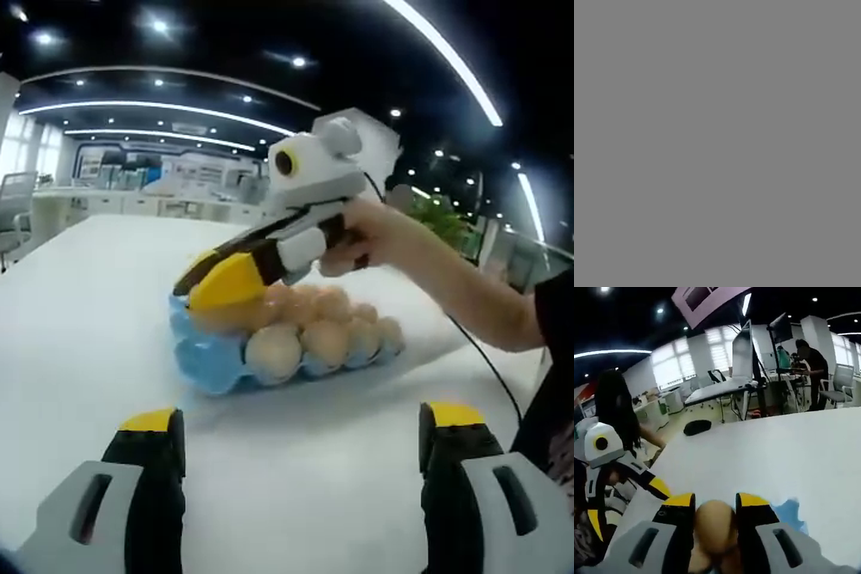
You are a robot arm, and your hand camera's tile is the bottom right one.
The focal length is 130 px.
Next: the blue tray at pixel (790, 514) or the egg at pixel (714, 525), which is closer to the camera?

The egg is nearer.

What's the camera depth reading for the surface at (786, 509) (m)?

0.117 m or so.

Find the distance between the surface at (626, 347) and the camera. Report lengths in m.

2.504 m or so.

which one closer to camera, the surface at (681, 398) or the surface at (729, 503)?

Looks like the surface at (729, 503).

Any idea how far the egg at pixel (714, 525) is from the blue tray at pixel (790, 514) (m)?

About 0.097 m, straight-line.

